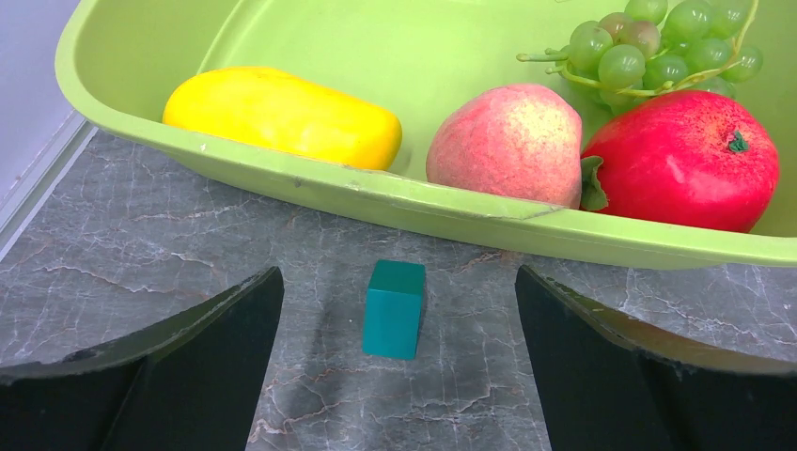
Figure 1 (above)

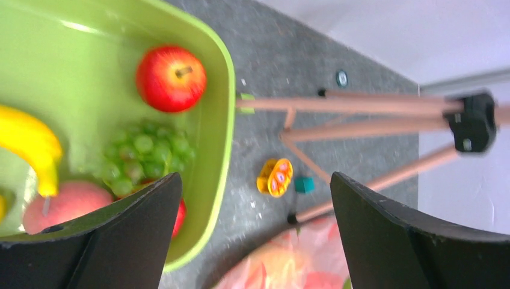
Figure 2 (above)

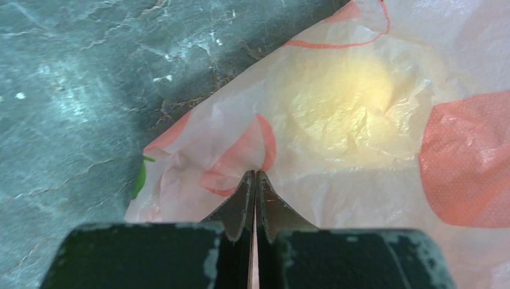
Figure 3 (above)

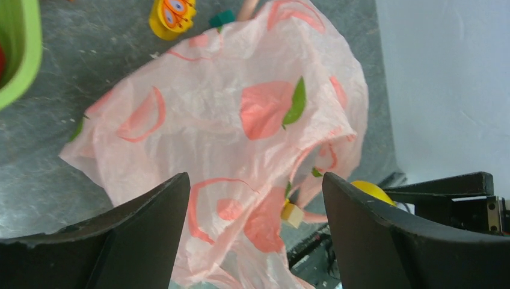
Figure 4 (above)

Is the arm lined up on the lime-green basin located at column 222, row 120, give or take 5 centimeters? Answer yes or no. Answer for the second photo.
no
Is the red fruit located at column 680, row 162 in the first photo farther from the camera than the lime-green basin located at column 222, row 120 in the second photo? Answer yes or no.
no
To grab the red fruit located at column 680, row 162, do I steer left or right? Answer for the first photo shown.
right
